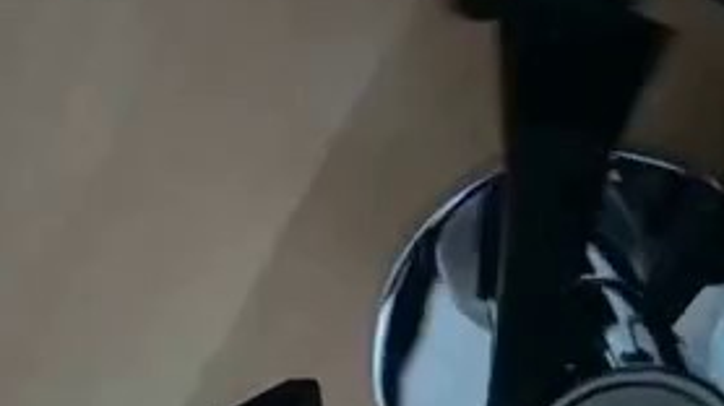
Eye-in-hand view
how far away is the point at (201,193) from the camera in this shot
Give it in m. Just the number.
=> 0.213
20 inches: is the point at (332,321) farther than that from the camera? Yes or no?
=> No.
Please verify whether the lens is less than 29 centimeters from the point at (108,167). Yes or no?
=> Yes.
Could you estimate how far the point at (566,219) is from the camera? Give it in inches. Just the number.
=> 4.9
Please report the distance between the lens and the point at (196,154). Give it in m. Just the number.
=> 0.211
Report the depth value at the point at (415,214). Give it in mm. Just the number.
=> 207
